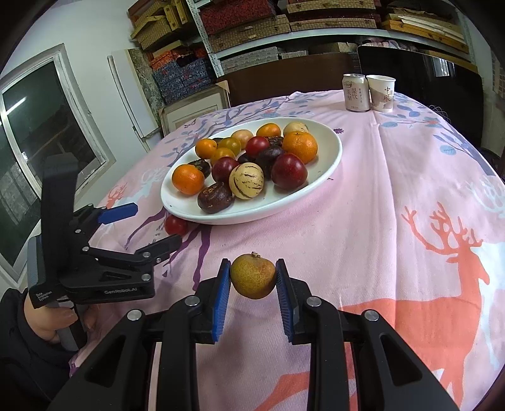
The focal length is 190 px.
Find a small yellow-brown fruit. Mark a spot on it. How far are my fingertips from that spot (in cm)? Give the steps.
Where the fingertips would meet: pixel (255, 269), depth ~ 12.9 cm
Small yellow-brown fruit: pixel (253, 276), depth ~ 10.3 cm
Ahead = object depth - fingertip depth = 10.3 - 12.9 = -2.6 cm
Right of the fingertips ~ -0.1 cm
Down from the fingertips ~ -0.4 cm
Straight-line distance = sqrt(ahead**2 + right**2 + down**2) = sqrt((-2.6)**2 + (-0.1)**2 + (-0.4)**2) = 2.6 cm
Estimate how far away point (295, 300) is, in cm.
7.9
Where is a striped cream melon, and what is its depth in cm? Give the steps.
Position in the image: (246, 180)
Opposite edges: (246, 162), (246, 199)
Apparent span = 199 - 162 = 37 px
True span ~ 4.1 cm
Depth = focal length * true span / apparent span = 190 * 4.1 / 37 = 21.1 cm
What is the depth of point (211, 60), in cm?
99.8
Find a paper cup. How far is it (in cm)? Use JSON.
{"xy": [381, 92], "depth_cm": 29.6}
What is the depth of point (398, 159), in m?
0.201
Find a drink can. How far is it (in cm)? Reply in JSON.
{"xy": [355, 92], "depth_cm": 32.9}
